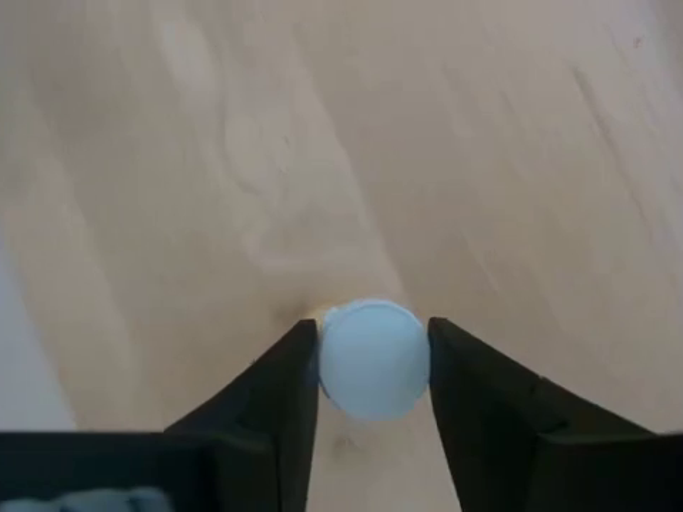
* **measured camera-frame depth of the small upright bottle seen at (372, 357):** 9.9 centimeters
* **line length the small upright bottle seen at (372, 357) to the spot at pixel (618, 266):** 12.4 centimeters
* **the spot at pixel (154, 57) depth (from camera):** 16.5 centimeters
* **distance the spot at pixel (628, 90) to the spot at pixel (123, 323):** 20.8 centimeters
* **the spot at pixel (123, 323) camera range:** 15.6 centimeters
